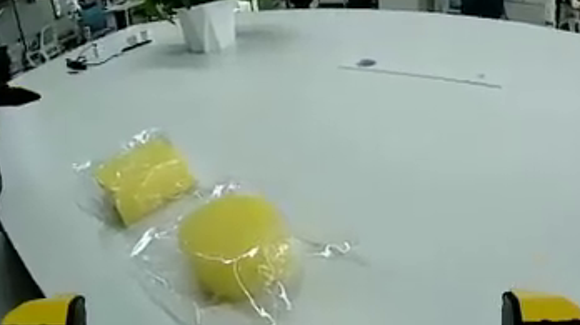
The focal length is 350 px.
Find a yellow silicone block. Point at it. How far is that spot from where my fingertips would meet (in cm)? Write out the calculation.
Where the fingertips would meet: at (323, 288), depth ≈ 12.8 cm
Yellow silicone block: at (234, 239), depth ≈ 23.3 cm
Forward = object depth - fingertip depth = 23.3 - 12.8 = 10.5 cm
Right of the fingertips ≈ -5.3 cm
Down from the fingertips ≈ 1.0 cm
Distance = √(forward² + right² + down²) = √(10.5² + (-5.3)² + 1.0²) = 11.8 cm
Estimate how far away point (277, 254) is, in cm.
22.8
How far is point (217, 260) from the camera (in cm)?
22.0
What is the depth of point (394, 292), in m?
0.22
